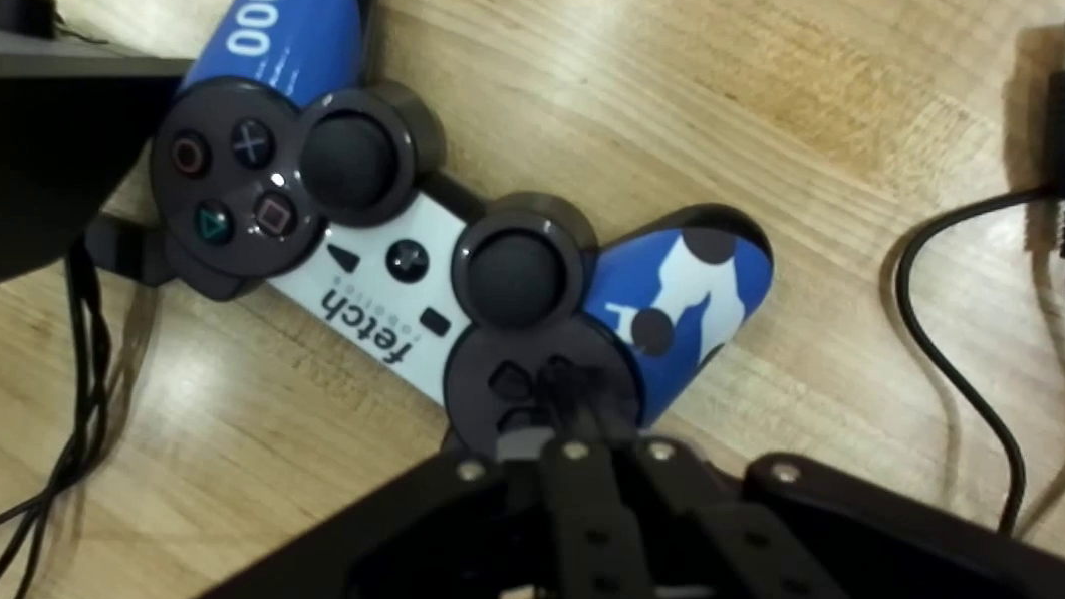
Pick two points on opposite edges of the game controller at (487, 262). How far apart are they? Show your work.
Actual size ≈ 13.7 cm
Opposite edges: (188, 76), (685, 386)
Size in the image = √((685 − 188)² + (386 − 76)²) = 586 px
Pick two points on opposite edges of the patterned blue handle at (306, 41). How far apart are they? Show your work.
Actual size ≈ 3.6 cm
Opposite edges: (209, 41), (361, 41)
Size in the image = 361 − 209 = 152 px
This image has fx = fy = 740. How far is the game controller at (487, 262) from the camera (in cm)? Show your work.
Depth = focal length × actual size ÷ size in the image = 740 × 13.7 ÷ 586 = 17.3 cm
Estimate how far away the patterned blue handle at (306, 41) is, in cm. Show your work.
Depth = focal length × actual size ÷ size in the image = 740 × 3.6 ÷ 152 = 17.5 cm
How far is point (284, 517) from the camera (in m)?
0.248
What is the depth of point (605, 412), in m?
0.143
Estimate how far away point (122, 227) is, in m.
0.228
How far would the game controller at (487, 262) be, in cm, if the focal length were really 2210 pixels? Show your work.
Depth = focal length × actual size ÷ size in the image = 2210 × 13.7 ÷ 586 = 51.7 cm
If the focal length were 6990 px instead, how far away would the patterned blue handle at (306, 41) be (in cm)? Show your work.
Depth = focal length × actual size ÷ size in the image = 6990 × 3.6 ÷ 152 = 165.6 cm
